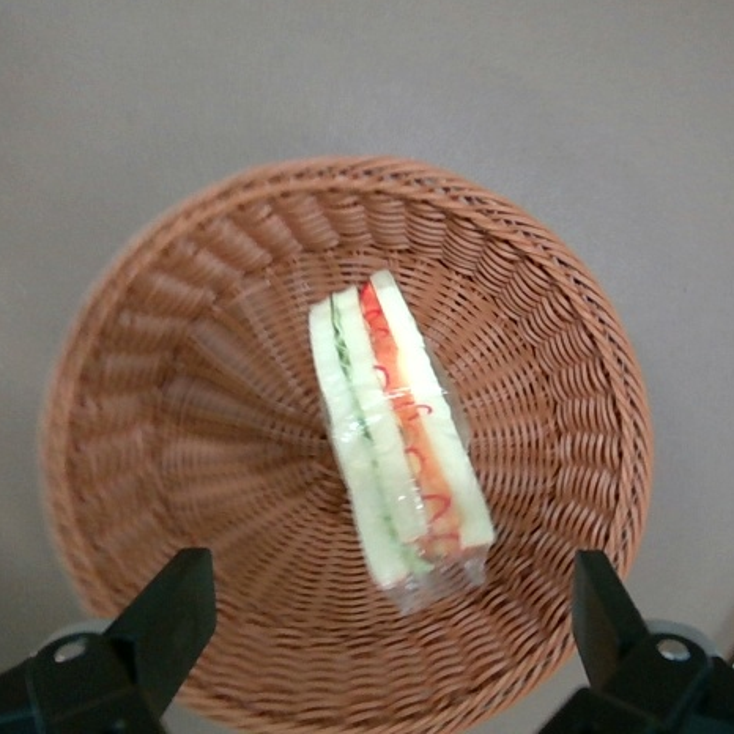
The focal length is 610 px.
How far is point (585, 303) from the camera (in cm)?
29.1
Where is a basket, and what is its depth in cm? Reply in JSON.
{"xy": [140, 449], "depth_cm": 32.2}
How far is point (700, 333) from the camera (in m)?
0.353
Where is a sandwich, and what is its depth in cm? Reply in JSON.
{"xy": [397, 443], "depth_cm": 24.0}
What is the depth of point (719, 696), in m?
0.098
